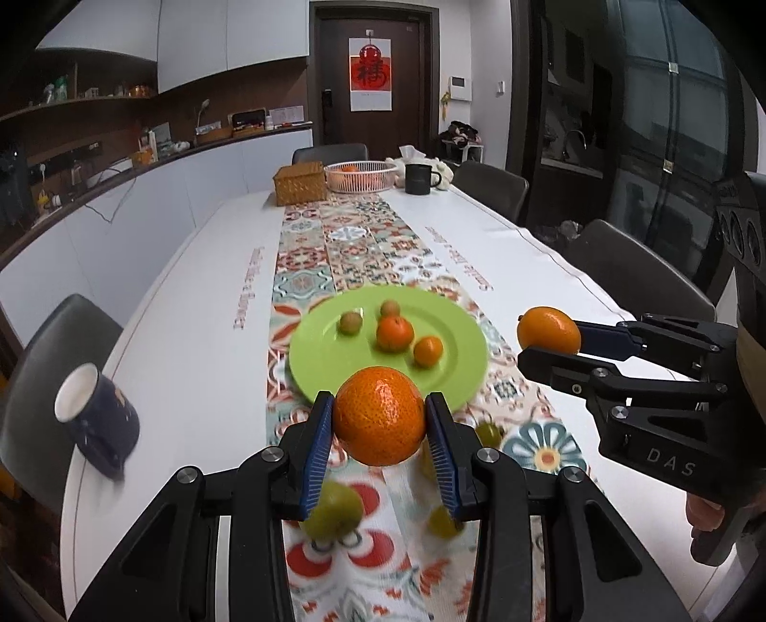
To head to the black mug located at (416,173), should the green plate located at (323,355) move down or up in the image?
up
If the orange located at (378,415) marks the destination, how far should the black mug located at (416,173) travel left/right, up/down and forward/back as the camera sees it? [cm]
left: 11.4 / down: 50.2 / back: 73.0
Is the orange located at (378,415) wider than a width of 2 cm? Answer yes or no.
Yes.
What depth direction, closer to the camera or farther from it, takes the green plate located at (323,355) to the black mug?
farther
